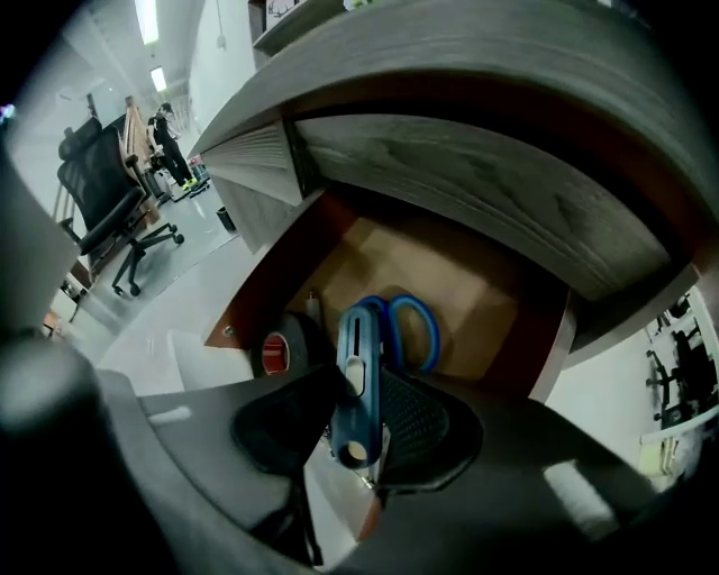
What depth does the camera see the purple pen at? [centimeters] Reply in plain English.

I can't find the purple pen in this picture.

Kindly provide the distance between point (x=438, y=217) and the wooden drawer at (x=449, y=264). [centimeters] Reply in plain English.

The estimated distance from the wooden drawer at (x=449, y=264) to point (x=438, y=217) is 5.1 cm.

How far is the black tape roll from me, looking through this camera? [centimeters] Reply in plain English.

The depth of the black tape roll is 15.0 cm.

